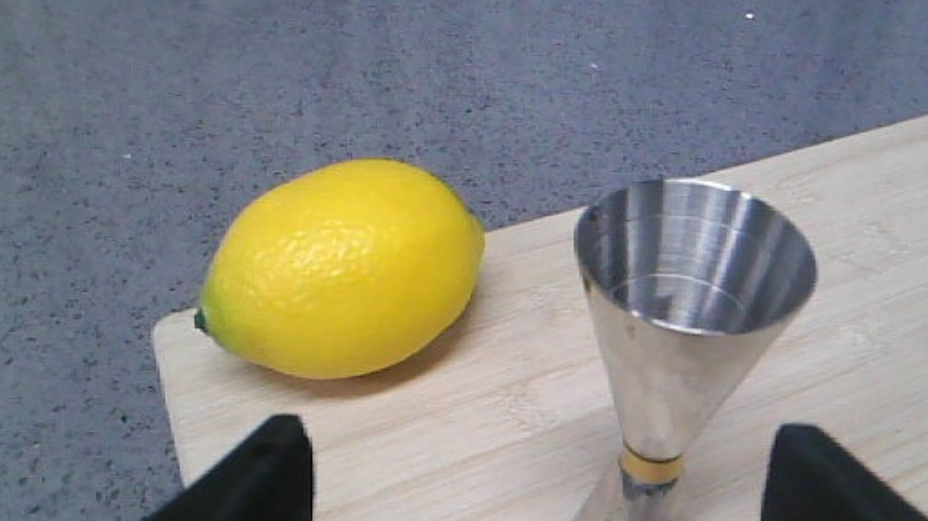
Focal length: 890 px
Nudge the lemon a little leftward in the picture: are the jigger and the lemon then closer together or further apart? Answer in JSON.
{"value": "further apart"}

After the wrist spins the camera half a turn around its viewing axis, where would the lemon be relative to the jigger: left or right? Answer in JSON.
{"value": "right"}

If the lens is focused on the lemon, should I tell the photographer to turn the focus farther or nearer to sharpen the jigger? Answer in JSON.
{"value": "nearer"}

